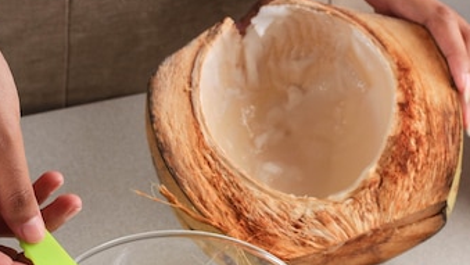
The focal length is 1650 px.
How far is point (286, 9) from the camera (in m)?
1.040
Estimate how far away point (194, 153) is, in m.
0.948
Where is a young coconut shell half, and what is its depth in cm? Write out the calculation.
Location: (311, 135)
Edges: (147, 113), (460, 157)
Size in the image = √((460 − 147)² + (157 − 113)²) = 316 px
Physical size ≈ 19.0 cm
Depth = focal length × physical size ÷ size in the image = 1650 × 19.0 ÷ 316 = 99.2 cm
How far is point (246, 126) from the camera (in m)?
1.062
